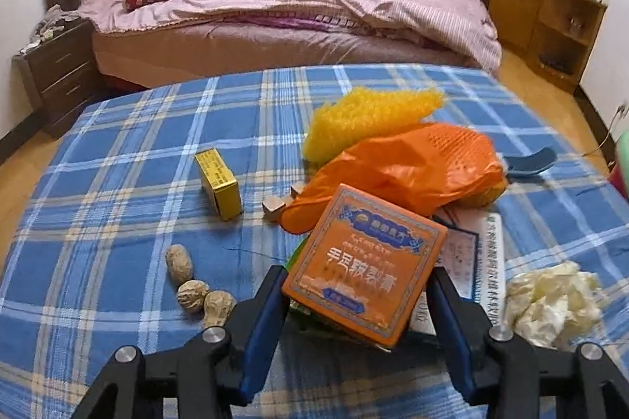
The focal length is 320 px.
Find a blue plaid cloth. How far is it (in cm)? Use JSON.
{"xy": [107, 212], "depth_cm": 17.8}
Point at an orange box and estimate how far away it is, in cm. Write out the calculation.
Location: (366, 264)
Opposite edges: (336, 323), (392, 204)
Apparent span = sqrt((392 - 336)**2 + (323 - 204)**2) = 132 px
True span ~ 4.6 cm
Depth = focal length * true span / apparent span = 320 * 4.6 / 132 = 11.2 cm
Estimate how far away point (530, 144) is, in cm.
28.8
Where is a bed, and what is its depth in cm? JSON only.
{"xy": [288, 5], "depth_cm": 83.6}
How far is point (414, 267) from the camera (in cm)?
10.4
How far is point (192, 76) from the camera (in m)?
1.011
